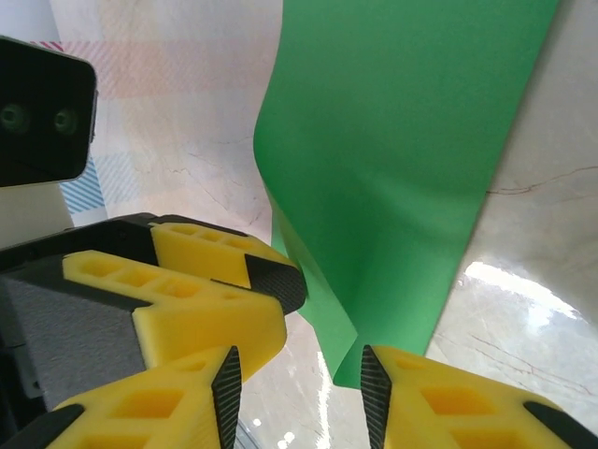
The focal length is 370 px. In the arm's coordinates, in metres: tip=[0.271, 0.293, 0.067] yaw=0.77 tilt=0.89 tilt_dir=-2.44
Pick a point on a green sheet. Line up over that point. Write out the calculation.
Green sheet: pixel (389, 109)
Where the gripper would land: (427, 285)
Offset right in the image ~ -0.021 m
Offset up in the image ~ 0.056 m
Image right, in the arm's axes = (cos(yaw), sin(yaw)) = (cos(0.77), sin(0.77)) = (0.718, 0.696)
Image up, in the arm's axes = (-sin(yaw), cos(yaw)) = (-0.696, 0.718)
Move = offset right * image right + offset up * image up = -0.021 * (0.718, 0.696) + 0.056 * (-0.696, 0.718) = (-0.054, 0.026) m
New position = tip + move = (0.271, 0.293) + (-0.054, 0.026) = (0.217, 0.319) m
Distance to move = sqrt((-0.054)**2 + 0.026**2) = 0.060 m
Lined up to begin with (within 0.02 m)? 0.060 >= 0.02, so no
